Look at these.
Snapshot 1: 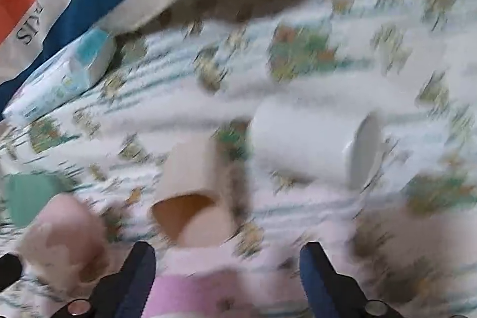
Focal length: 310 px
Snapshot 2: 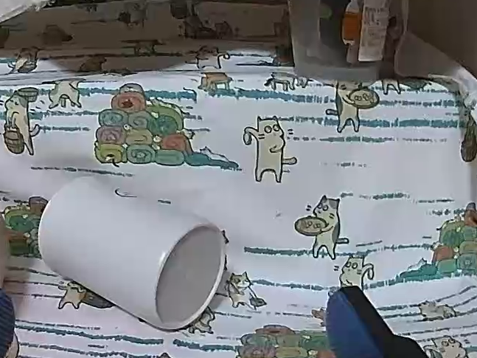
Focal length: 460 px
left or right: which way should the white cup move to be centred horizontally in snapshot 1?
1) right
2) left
2)

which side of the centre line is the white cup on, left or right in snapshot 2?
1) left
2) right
1)

